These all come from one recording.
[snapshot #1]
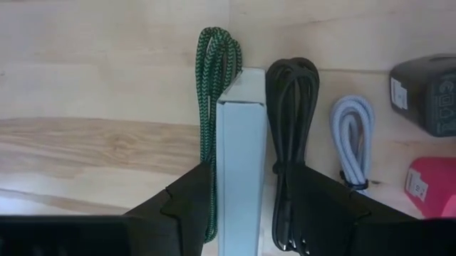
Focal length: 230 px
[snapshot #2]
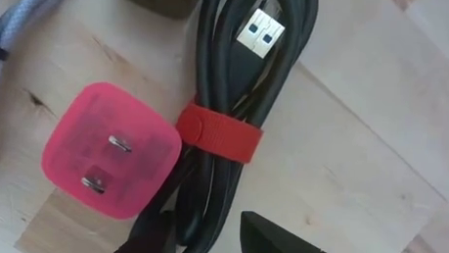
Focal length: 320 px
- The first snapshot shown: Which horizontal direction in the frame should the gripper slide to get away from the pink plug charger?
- Left
